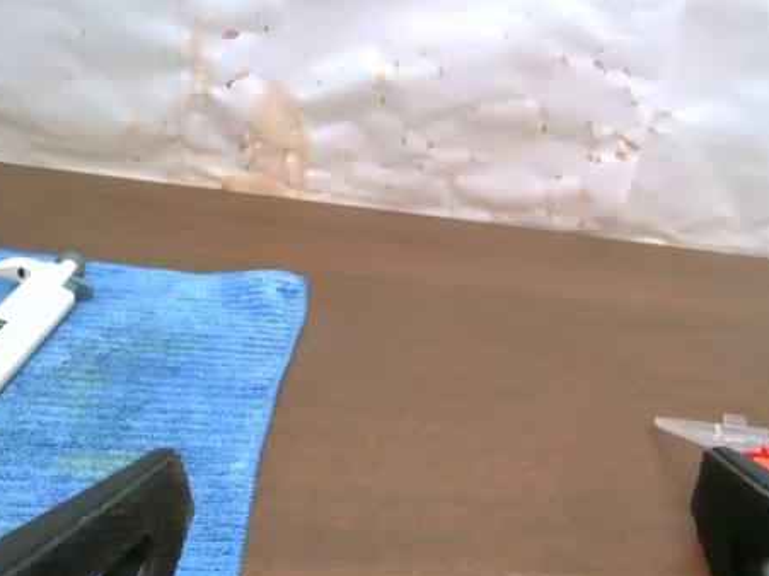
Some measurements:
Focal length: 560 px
The blue cloth located at (154, 372): nearer than 5 in to the end effector's fingertips? No.
